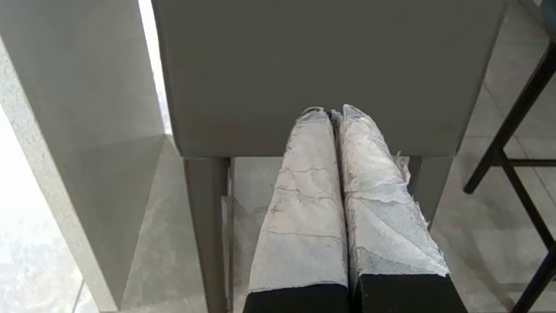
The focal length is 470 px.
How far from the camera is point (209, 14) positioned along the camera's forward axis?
48.0 centimetres

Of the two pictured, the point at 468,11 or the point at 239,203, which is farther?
the point at 239,203

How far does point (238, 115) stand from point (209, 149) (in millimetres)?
67

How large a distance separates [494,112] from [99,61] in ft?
4.113

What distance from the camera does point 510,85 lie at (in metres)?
1.671

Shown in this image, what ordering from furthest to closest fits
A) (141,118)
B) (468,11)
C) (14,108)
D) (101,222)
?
(141,118) > (101,222) > (14,108) > (468,11)

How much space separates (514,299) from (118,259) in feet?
2.907

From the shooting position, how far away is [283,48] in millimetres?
508

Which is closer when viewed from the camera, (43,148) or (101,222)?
(43,148)

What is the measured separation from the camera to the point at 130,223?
111.5 cm

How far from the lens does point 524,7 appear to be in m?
2.089

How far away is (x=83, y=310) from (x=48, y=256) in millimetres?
187

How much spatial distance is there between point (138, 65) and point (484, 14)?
0.872 meters

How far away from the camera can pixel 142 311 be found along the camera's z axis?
1.030 meters

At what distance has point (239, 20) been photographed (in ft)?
1.589

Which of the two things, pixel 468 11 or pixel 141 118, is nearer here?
pixel 468 11

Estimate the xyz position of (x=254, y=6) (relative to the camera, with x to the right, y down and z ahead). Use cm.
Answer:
(-2.3, -15.2, 47.5)

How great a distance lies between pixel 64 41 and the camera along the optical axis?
75.1 cm

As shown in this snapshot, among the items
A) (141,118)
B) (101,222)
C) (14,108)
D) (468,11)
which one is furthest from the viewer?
(141,118)

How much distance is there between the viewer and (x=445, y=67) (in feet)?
1.726

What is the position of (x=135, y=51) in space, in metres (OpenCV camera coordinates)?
(-0.340, -0.253, 1.136)

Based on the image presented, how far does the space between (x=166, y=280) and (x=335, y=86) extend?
73.6cm

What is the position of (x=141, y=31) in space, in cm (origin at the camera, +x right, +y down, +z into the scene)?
(-34.1, -31.4, 118.6)
